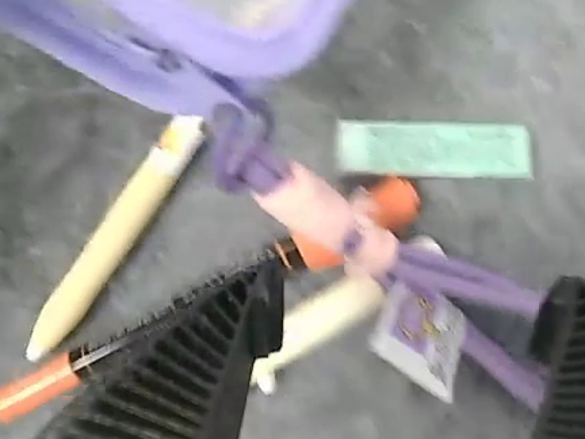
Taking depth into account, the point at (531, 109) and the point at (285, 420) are 131 millimeters apart.
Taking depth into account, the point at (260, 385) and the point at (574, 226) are 114 millimeters apart.
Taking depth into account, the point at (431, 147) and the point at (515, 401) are 85 millimeters apart.
